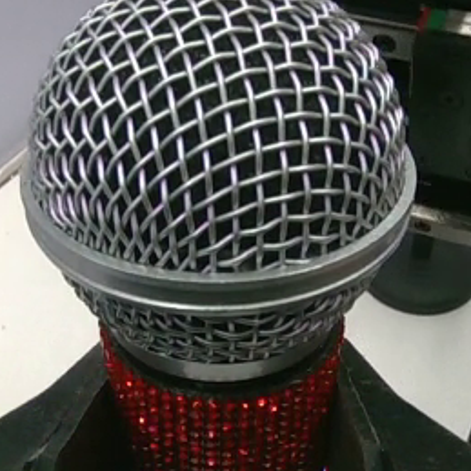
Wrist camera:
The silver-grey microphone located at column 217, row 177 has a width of 2 inches.
